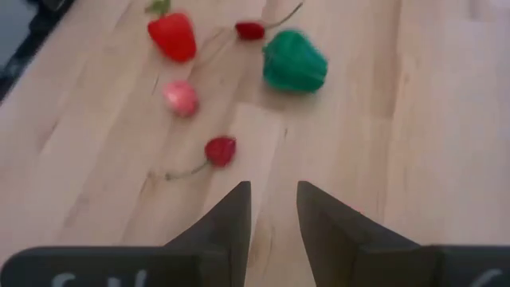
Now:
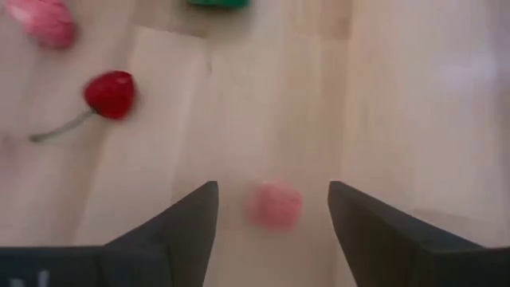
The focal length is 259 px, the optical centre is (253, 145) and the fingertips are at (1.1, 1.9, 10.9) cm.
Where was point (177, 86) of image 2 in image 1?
[262, 146]
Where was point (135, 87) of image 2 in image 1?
[236, 146]
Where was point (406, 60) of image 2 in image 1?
[442, 135]
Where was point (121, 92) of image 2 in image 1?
[228, 150]
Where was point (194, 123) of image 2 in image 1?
[273, 172]
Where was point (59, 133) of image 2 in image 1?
[187, 175]
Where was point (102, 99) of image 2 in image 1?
[217, 155]
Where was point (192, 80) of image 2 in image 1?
[273, 142]
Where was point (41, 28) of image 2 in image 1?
[181, 105]
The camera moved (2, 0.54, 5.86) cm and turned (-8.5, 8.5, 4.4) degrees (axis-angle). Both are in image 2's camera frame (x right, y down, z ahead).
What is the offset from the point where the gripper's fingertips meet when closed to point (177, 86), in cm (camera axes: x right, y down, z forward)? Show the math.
Same point in image 1: (262, 146)
Lens distortion: small
Without the rotation = (262, 146) rotated by (8.5, -8.5, -4.4) degrees = (222, 108)
Parallax in x = 222 − 177 = 45 px
Pixels from centre = 222 − 253 = -31 px
Depth = (focal length × move right − pixels from centre × move ahead) / parallax = (259 × 2 − (-31) × 5.86) / 45 = (518 − (-181.66)) / 45 = 699.66 / 45 = 15.5 cm
Right of the camera = (x − centre x) × depth / focal length = (177 − 253) × 15.5 / 259 = -4.5 cm
Down from the camera = (y − centre y) × depth / focal length = (86 − 145) × 15.5 / 259 = -3.5 cm
From the fingertips = (right, down, depth) − fingertips = (-4.5, -3.5, 15.5) − (1.1, 1.9, 10.9) = (-5.6, -5.4, 4.6) cm
Is that point where the fingertips would close? no
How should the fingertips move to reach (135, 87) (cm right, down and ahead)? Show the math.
Same point in image 1: (236, 146)
Lens distortion: small
Without the rotation = (236, 146) rotated by (8.5, -8.5, -4.4) degrees = (195, 110)
Parallax in x = 195 − 135 = 60 px
Pixels from centre = 195 − 253 = -58 px
Depth = (focal length × move right − pixels from centre × move ahead) / parallax = (259 × 2 − (-58) × 5.86) / 60 = (518 − (-339.88)) / 60 = 857.88 / 60 = 14.3 cm
Right of the camera = (x − centre x) × depth / focal length = (135 − 253) × 14.3 / 259 = -6.5 cm
Down from the camera = (y − centre y) × depth / focal length = (87 − 145) × 14.3 / 259 = -3.2 cm
From the fingertips = (right, down, depth) − fingertips = (-6.5, -3.2, 14.3) − (1.1, 1.9, 10.9) = (-7.6, -5.1, 3.4) cm
Is that point where the fingertips would close? no
